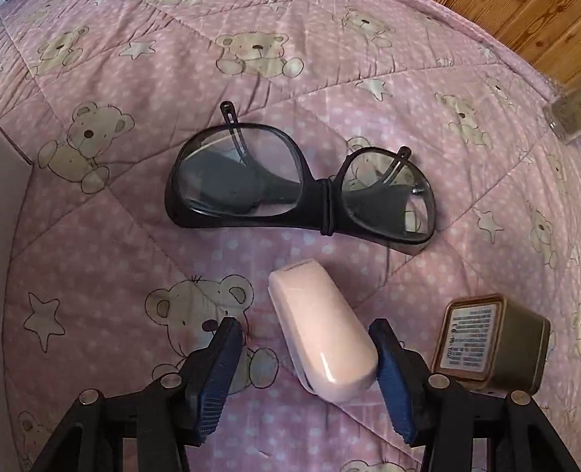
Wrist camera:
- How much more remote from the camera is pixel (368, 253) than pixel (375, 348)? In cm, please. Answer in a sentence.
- Subtracting the depth of pixel (375, 348) from that of pixel (368, 253) gives 5.3 centimetres.
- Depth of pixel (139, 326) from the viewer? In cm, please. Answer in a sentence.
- From the look of it, pixel (139, 326) is 11.6 centimetres from the camera.
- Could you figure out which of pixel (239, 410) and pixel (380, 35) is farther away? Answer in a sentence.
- Of pixel (239, 410) and pixel (380, 35), the camera is farther from pixel (380, 35).
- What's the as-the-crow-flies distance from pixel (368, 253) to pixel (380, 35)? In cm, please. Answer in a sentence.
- Taking depth into account, pixel (368, 253) and pixel (380, 35) are 21.8 centimetres apart.
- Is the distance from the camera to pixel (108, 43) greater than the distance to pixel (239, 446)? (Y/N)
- Y
